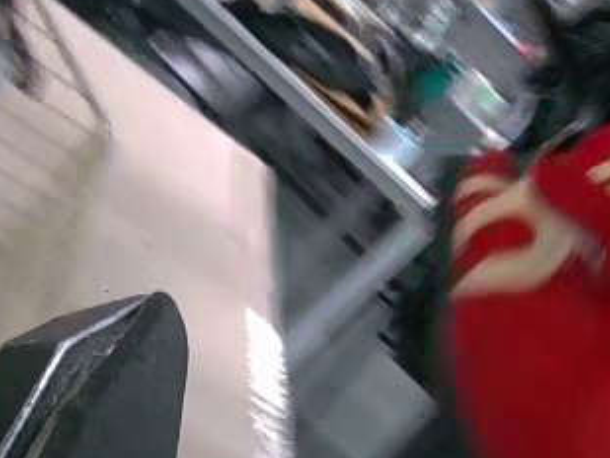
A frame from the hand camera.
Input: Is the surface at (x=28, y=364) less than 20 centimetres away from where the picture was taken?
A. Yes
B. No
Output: A
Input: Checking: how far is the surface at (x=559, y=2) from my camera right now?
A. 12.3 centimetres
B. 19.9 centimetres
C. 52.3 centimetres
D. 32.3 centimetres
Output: D
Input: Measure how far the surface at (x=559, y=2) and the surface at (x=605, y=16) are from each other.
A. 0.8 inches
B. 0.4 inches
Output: A
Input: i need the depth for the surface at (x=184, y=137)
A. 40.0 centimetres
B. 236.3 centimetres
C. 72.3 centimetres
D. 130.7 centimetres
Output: C
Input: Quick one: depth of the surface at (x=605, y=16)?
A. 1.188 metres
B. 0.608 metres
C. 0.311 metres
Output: C
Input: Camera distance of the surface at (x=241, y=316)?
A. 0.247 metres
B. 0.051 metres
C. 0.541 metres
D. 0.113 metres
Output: C
